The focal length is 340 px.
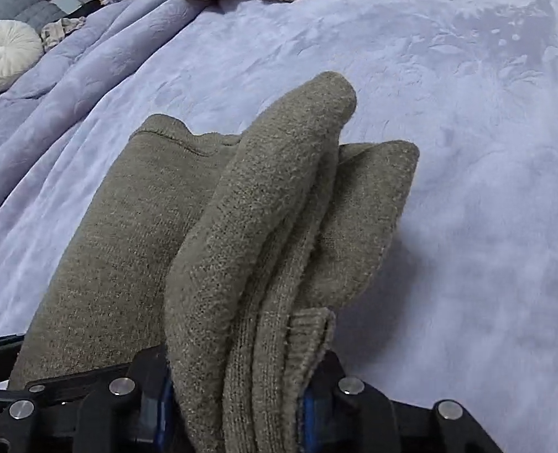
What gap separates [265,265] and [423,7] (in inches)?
14.83

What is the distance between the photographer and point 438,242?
0.20 metres

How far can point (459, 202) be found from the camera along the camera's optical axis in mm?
208

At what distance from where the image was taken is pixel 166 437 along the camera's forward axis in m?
0.07

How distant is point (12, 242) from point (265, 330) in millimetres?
536

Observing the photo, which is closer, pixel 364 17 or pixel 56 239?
pixel 364 17

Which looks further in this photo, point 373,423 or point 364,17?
point 364,17

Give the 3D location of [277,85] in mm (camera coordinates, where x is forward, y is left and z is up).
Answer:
(340, -2, 149)

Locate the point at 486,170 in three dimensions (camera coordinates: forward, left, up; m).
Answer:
(0.210, -0.151, 0.040)

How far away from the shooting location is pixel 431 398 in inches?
6.04

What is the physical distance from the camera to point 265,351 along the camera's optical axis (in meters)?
0.09

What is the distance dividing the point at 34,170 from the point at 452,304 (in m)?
0.64

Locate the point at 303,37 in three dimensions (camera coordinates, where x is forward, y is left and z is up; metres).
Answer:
(0.358, -0.035, 0.222)

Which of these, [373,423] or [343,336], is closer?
[373,423]

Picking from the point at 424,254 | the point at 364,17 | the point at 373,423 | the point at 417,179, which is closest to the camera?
the point at 373,423

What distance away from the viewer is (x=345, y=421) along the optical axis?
2.81 inches

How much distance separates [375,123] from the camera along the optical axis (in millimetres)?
268

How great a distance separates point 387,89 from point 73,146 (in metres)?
0.49

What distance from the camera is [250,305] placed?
94 mm

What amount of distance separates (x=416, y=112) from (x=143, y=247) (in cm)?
23.4

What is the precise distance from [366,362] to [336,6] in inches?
15.50

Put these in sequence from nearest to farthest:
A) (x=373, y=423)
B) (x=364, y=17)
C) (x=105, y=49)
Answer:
(x=373, y=423)
(x=364, y=17)
(x=105, y=49)

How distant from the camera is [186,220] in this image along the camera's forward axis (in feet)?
0.51
